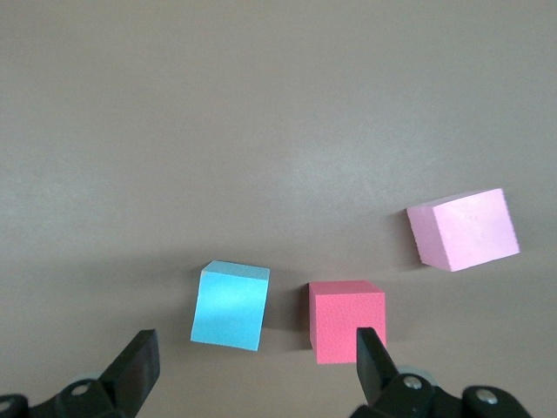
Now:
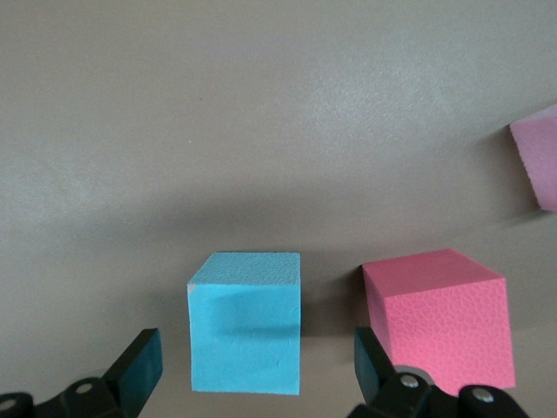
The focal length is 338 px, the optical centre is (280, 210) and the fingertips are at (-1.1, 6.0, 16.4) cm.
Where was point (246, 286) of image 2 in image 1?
[236, 277]
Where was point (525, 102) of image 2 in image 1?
[416, 196]
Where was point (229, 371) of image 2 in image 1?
[215, 329]
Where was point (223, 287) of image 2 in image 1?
[222, 275]
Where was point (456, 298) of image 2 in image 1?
[356, 301]
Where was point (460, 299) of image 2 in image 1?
[359, 302]
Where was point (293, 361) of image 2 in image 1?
[256, 329]
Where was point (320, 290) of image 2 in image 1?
[280, 296]
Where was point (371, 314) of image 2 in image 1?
[310, 316]
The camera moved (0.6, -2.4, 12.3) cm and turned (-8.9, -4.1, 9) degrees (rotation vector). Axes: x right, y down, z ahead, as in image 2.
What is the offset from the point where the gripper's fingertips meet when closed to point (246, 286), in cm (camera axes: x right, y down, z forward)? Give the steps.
In image 1: (236, 277)
Lens distortion: small
With the camera's turn undone = (236, 277) rotated by (8.9, 4.1, -9) degrees = (268, 228)
Disparity in y = 228 - 286 = -58 px
Pixels from centre = 228 - 210 = 18 px
Depth = (focal length * move down - pixels from centre * move ahead) / disparity = (338 * (-2.4) - 18 * 12.3) / (-58) = (-811.2 - 221.4) / (-58) = -1032.6 / (-58) = 17.8 cm
Right of the camera = (x - centre x) * depth / focal length = (246 - 280) * 17.8 / 338 = -1.8 cm
Down from the camera = (y - centre y) * depth / focal length = (286 - 210) * 17.8 / 338 = 4.0 cm
From the fingertips = (right, down, depth) - fingertips = (-1.8, 4.0, 17.8) - (-1.1, 6.0, 16.4) = (-0.7, -2.0, 1.4) cm
If I closed now, would that point be between the fingertips? no
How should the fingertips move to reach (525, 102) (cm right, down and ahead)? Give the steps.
In image 1: (416, 196)
Lens distortion: small
With the camera's turn undone = (416, 196) rotated by (8.9, 4.1, -9) degrees = (440, 117)
Disparity in x = 440 - 525 = -85 px
Pixels from centre = 440 - 280 = 160 px
Depth = (focal length * move right - pixels from centre * move ahead) / disparity = (338 * 0.6 - 160 * 12.3) / (-85) = (202.8 - 1968) / (-85) = -1765.2 / (-85) = 20.8 cm
Right of the camera ≈ 15.3 cm
Down from the camera ≈ -6.7 cm
From the fingertips = (right, down, depth) - fingertips = (15.3, -6.7, 20.8) - (-1.1, 6.0, 16.4) = (16.4, -12.7, 4.4) cm
If I closed now, would that point be between the fingertips? no
